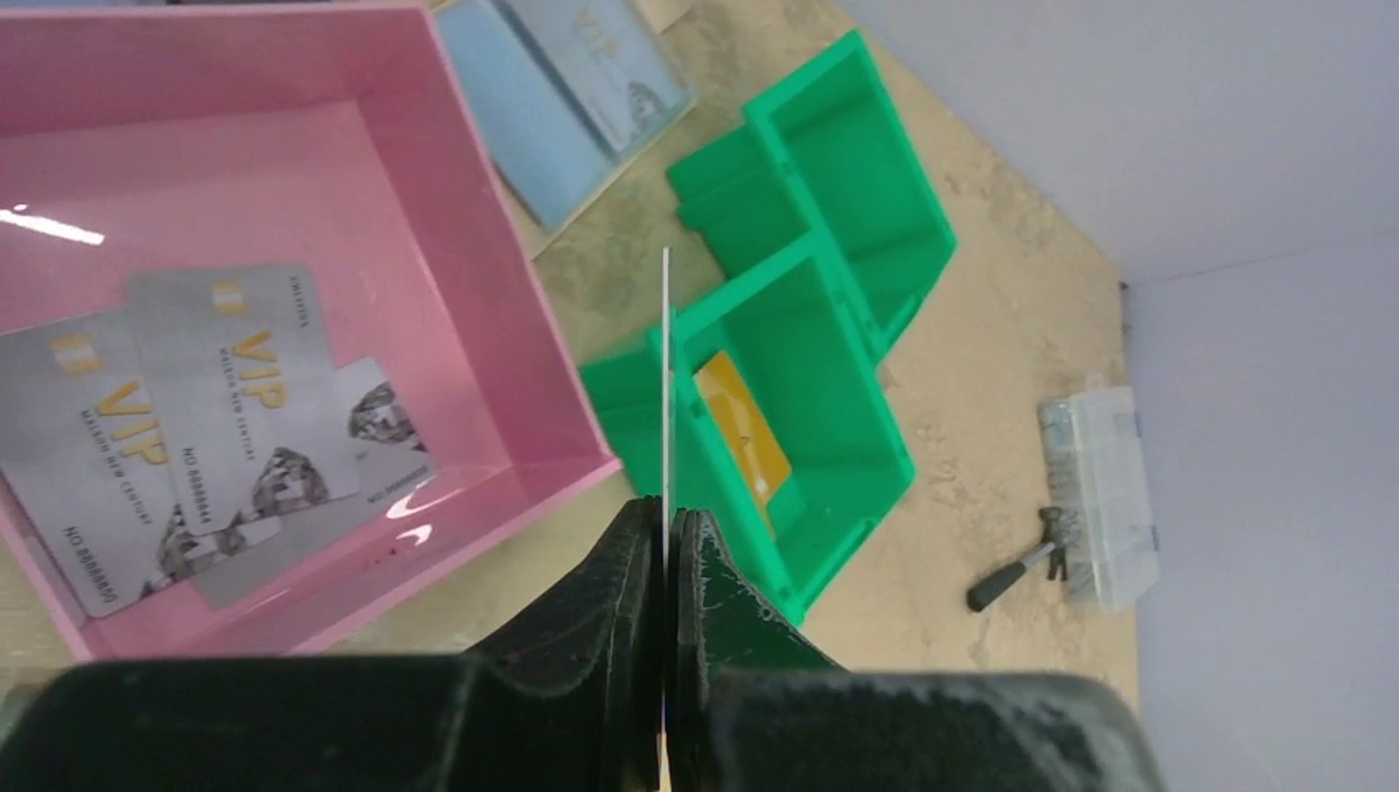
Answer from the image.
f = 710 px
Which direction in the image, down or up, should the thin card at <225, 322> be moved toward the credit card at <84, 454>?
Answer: Down.
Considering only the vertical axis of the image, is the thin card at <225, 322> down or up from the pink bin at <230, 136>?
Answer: Down.
